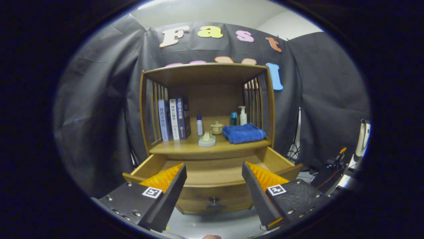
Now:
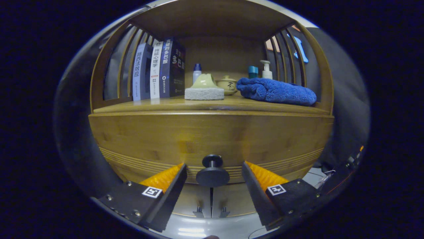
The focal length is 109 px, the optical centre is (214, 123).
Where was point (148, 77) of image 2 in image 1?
[170, 126]
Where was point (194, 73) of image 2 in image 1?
[197, 122]
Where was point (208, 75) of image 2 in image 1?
[207, 133]
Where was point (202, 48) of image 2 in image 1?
[199, 98]
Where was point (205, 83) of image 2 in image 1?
[207, 139]
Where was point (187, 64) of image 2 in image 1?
[190, 110]
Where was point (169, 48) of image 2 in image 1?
[181, 107]
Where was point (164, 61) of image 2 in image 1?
[180, 117]
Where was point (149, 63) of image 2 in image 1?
[169, 116]
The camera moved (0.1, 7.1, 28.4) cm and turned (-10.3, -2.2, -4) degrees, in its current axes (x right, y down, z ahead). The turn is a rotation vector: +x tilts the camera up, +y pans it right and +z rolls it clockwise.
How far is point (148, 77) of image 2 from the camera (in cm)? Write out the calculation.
Match in image 1: (170, 126)
Lens distortion: too large to triangulate
Depth by eye ≈ 28.1 cm
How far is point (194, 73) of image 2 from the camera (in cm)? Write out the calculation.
Match in image 1: (197, 122)
Lens distortion: too large to triangulate
Depth by eye ≈ 33.0 cm
